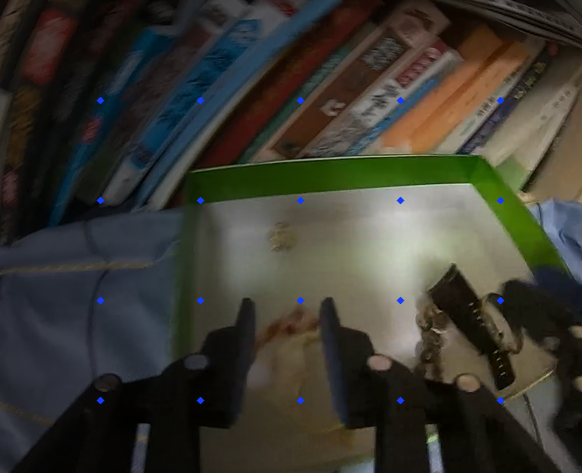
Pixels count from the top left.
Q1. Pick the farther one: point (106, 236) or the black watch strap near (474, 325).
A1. point (106, 236)

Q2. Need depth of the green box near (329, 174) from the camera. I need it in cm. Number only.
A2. 23.6

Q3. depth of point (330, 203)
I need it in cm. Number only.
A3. 25.9

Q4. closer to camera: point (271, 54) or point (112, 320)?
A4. point (271, 54)

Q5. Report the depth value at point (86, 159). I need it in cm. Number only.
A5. 18.7

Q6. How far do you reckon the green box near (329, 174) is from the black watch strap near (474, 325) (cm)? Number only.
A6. 16.6

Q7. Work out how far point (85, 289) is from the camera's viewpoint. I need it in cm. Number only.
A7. 21.8

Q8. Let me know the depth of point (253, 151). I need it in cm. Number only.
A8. 23.3

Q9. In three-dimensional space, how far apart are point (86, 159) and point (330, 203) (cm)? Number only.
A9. 20.8

